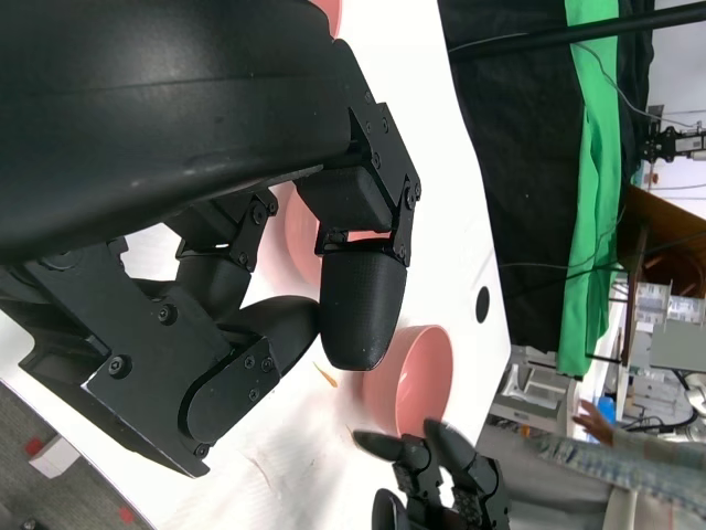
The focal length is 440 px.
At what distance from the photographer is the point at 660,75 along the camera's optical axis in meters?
1.42

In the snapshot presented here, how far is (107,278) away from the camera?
73 mm

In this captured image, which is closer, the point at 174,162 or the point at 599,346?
the point at 174,162

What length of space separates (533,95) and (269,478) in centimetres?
70.1

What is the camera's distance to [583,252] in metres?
0.85

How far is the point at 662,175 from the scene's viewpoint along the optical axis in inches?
55.67

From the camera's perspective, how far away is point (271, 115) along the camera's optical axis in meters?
0.08

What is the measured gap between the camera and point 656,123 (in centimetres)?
114.4

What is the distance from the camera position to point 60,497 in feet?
1.97

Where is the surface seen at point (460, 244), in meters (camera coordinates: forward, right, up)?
(0.591, 0.137, 0.028)

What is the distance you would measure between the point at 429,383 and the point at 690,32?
150.1 centimetres

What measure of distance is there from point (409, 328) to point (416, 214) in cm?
12.7

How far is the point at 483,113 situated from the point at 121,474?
76.3 centimetres

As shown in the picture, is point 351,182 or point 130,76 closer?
point 130,76

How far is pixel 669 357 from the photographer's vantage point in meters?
1.16

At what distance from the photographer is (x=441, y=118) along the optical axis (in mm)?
515

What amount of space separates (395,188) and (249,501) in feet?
0.96

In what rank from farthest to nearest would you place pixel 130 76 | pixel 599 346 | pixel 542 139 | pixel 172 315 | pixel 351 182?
pixel 599 346 → pixel 542 139 → pixel 351 182 → pixel 172 315 → pixel 130 76

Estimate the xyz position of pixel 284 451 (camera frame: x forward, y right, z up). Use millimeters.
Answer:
(349, -60, -149)

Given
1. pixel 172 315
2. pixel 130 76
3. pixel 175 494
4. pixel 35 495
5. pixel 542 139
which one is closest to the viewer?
pixel 130 76

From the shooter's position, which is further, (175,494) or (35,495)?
(35,495)

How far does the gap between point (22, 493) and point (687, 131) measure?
56.14 inches

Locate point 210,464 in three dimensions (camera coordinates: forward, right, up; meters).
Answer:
(0.290, -0.099, -0.133)
